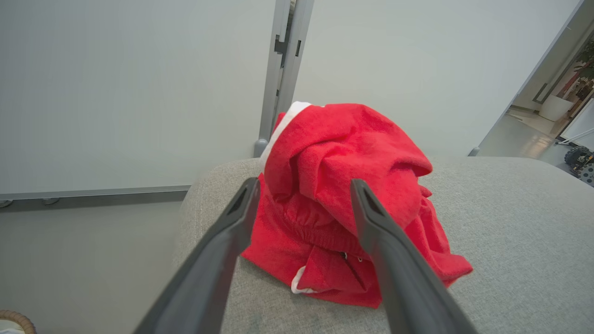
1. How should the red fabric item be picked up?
It should be pinched gently at a raised fold and lifted slowly so that the fabric does not slip or snag.
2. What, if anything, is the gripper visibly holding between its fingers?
Nothing is visibly held
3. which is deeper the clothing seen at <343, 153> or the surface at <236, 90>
the surface at <236, 90>
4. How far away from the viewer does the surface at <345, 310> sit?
around 19 cm
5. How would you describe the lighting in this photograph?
The scene is evenly lit, with soft light and no harsh shadows.
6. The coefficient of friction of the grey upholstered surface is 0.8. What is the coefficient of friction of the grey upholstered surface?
The coefficient of friction of the grey upholstered surface is 0.8.
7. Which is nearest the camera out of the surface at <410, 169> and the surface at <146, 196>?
the surface at <410, 169>
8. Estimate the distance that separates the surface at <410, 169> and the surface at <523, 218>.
around 35 cm
